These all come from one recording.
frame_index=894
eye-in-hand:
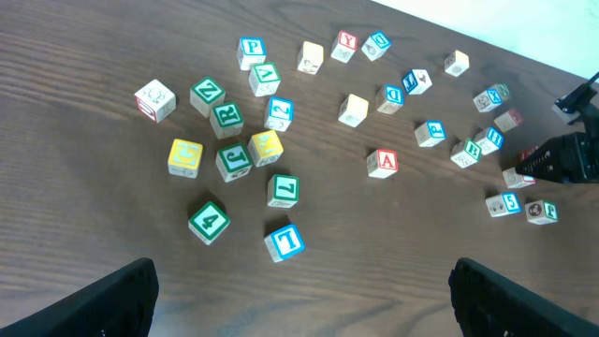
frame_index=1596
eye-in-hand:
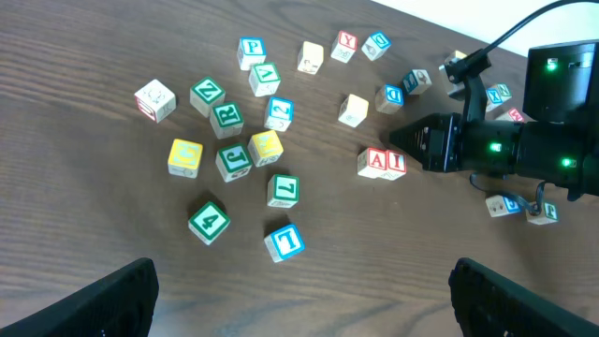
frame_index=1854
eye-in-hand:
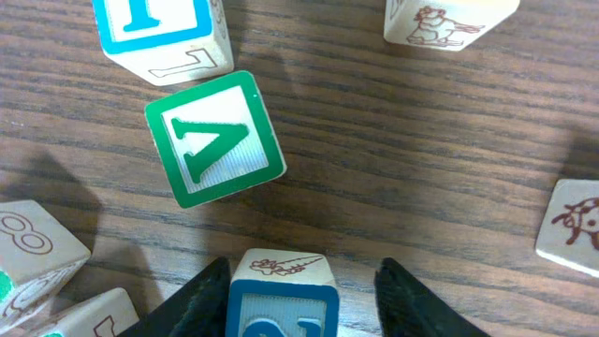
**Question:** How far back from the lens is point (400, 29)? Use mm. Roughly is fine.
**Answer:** 102

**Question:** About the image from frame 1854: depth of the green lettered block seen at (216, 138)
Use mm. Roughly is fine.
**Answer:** 80

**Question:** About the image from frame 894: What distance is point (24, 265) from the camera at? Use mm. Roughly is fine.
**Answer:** 270

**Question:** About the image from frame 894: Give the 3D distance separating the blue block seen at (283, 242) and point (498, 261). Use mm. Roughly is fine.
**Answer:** 345

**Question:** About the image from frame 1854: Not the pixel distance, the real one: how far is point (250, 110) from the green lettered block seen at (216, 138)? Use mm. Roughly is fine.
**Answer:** 12

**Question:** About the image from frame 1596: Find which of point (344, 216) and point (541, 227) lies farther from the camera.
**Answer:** point (541, 227)

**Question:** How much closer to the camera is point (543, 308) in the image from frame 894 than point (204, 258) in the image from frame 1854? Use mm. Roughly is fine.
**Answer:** 46

